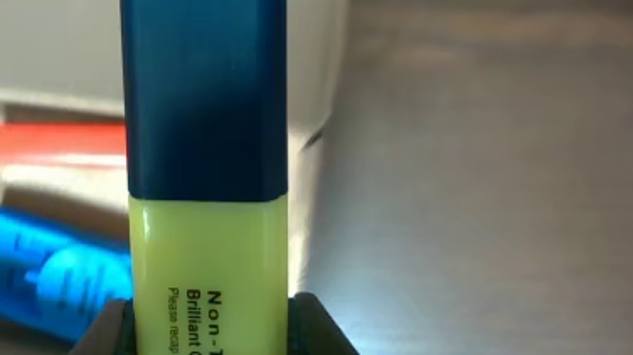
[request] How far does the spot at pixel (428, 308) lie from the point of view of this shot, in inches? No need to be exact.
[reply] 12
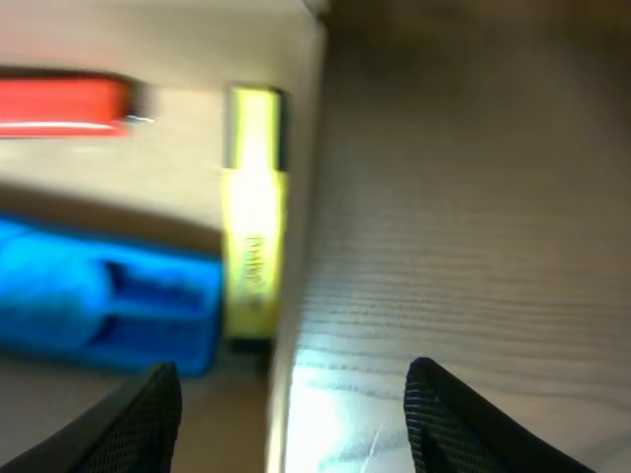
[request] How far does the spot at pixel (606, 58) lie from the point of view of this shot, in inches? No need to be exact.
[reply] 8
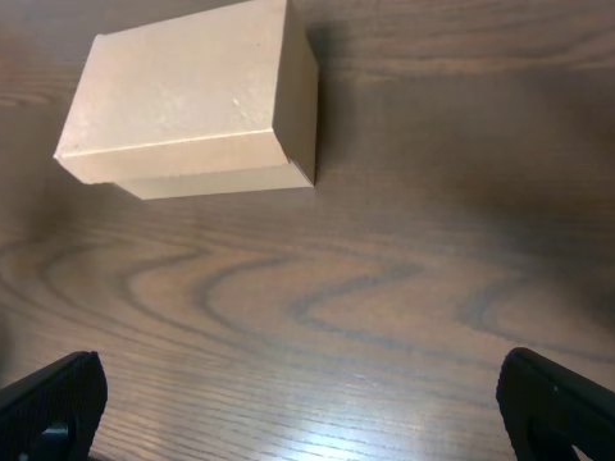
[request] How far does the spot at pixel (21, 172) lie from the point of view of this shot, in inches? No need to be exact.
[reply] 20
